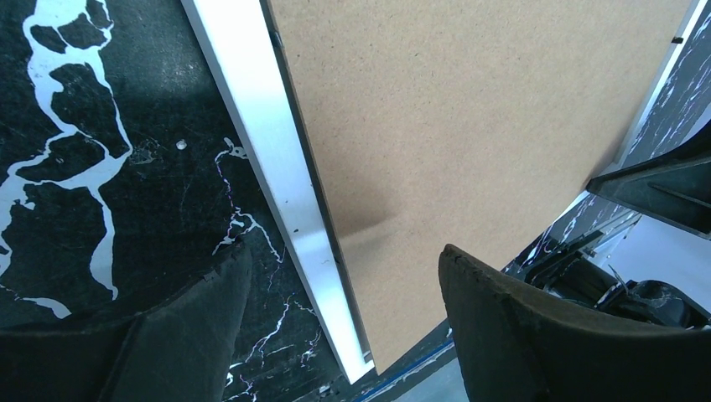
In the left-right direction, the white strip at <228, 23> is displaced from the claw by 2.7 cm left.
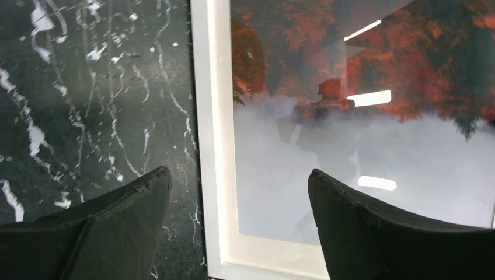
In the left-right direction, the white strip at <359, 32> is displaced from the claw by 12.6 cm right.
